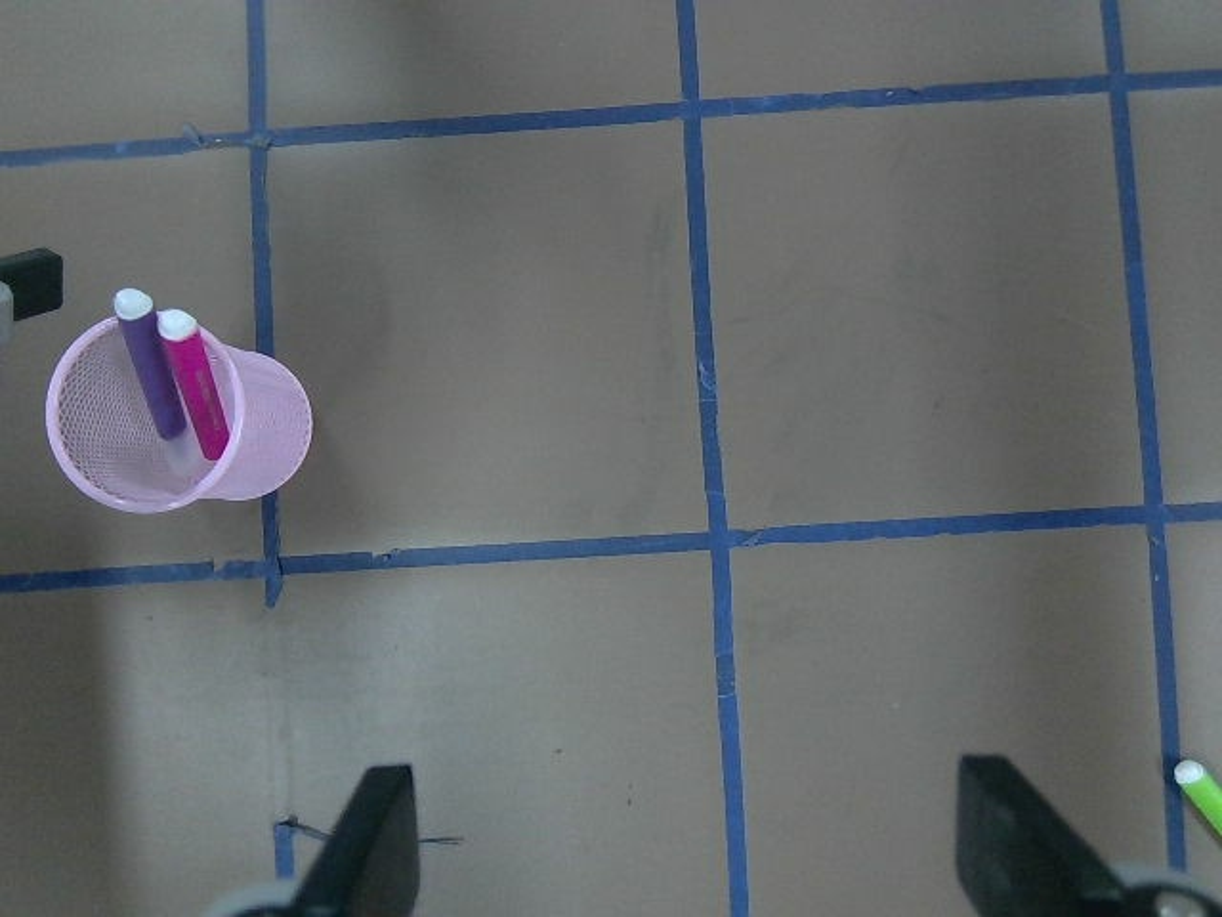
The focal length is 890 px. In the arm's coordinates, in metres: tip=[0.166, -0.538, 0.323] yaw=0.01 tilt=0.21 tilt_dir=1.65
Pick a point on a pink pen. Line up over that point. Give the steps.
Pink pen: at (176, 325)
Going straight down, the gripper lands at: (650, 620)
Offset right in the image: about -0.202 m
Offset up in the image: about 0.139 m
Image right, in the arm's axes = (cos(yaw), sin(yaw)) = (cos(0.01), sin(0.01)) = (1.000, 0.010)
Image up, in the arm's axes = (-sin(yaw), cos(yaw)) = (-0.010, 1.000)
Move = offset right * image right + offset up * image up = -0.202 * (1.000, 0.010) + 0.139 * (-0.010, 1.000) = (-0.203, 0.137) m
New position = tip + move = (0.166, -0.538) + (-0.203, 0.137) = (-0.037, -0.401) m
Length of the move = sqrt((-0.203)^2 + 0.137^2) = 0.245 m
Lined up to begin with (within 0.02 m)? 0.245 >= 0.02, so no
